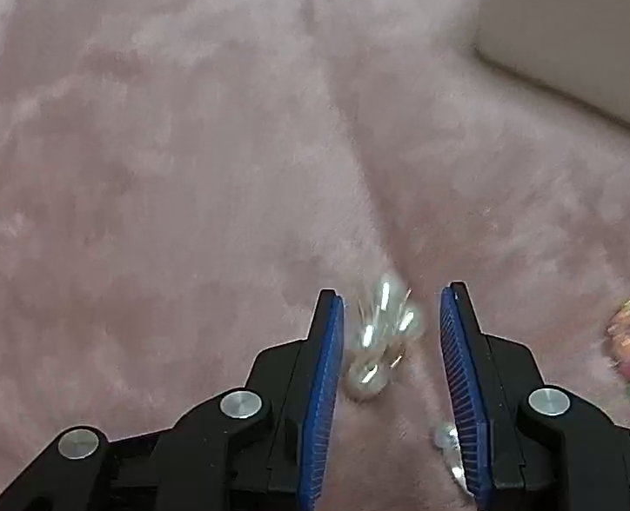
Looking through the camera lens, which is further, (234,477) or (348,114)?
(348,114)

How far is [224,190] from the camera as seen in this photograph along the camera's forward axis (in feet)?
0.657

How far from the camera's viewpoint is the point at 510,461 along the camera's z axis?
7.1 centimetres

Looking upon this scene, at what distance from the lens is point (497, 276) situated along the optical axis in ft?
0.641

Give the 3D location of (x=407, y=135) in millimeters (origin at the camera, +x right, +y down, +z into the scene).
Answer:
(40, -52, 226)

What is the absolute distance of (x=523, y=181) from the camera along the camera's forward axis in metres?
0.214

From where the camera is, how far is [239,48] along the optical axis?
0.785 ft

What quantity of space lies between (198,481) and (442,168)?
7.00 inches

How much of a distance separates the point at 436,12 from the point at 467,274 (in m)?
0.157

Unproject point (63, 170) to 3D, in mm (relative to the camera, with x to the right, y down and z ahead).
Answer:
(-102, -30, 197)

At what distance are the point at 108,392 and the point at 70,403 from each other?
0.014 metres

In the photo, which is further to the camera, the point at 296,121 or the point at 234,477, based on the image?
the point at 296,121

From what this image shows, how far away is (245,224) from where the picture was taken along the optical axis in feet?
0.640

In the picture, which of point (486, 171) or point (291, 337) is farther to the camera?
point (486, 171)

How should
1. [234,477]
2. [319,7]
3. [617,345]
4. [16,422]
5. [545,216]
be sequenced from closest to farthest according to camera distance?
[234,477] < [16,422] < [617,345] < [545,216] < [319,7]

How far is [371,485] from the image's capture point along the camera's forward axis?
0.157 m

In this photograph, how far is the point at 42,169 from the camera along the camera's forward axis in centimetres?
19.7

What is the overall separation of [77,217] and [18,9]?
0.549ft

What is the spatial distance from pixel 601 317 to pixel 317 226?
116mm

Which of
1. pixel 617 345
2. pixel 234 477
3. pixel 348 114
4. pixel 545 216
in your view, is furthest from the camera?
pixel 348 114

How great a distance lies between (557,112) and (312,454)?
22.1cm

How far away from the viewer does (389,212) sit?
209 mm

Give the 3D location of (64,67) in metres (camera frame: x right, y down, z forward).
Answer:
(-0.122, -0.084, 0.224)
